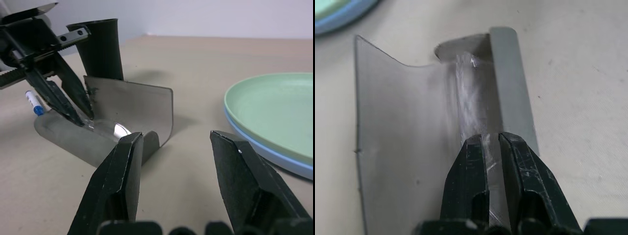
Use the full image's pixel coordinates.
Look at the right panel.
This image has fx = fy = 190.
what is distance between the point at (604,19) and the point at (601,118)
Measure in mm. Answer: About 75 mm, straight-line.
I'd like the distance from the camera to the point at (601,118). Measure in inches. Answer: It's about 5.2 in away.
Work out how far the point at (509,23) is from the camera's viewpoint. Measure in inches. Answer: Approximately 5.9 in.
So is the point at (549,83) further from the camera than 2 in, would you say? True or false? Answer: true
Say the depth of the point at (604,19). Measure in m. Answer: I'd say 0.142 m.
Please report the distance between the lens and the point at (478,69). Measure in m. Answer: It's 0.137 m away.
